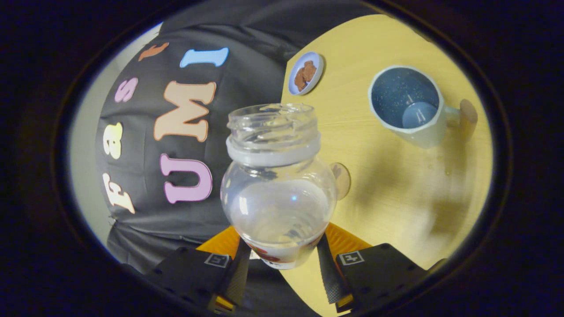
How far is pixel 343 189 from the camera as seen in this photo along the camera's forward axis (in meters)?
0.278

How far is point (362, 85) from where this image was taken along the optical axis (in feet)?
0.737

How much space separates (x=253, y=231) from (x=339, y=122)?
0.311 meters

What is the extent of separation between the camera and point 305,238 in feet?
0.243

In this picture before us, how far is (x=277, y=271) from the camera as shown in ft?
2.112

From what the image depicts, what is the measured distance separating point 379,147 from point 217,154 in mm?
676

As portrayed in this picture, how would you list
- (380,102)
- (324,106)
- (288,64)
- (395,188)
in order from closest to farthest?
(380,102) → (395,188) → (324,106) → (288,64)

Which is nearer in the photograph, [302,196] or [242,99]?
[302,196]

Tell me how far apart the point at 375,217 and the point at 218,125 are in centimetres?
72.6

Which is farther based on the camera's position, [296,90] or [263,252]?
[296,90]

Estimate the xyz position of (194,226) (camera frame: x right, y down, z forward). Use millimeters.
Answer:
(-549, 435, 673)

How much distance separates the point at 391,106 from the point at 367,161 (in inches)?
5.34

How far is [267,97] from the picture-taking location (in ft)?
2.244

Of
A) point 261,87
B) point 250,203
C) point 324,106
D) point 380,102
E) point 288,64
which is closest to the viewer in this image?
point 250,203

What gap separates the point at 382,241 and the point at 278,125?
26.7cm

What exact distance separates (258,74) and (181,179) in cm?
76.4

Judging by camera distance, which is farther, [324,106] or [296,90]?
[296,90]

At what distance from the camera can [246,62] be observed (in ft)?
1.891

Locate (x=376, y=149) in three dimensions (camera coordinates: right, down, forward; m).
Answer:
(0.160, -0.030, 0.215)

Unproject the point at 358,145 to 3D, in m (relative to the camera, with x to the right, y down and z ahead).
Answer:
(0.142, -0.041, 0.254)

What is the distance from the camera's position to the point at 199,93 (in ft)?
1.787

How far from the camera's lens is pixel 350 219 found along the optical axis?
0.254m

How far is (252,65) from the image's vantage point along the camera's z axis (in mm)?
597
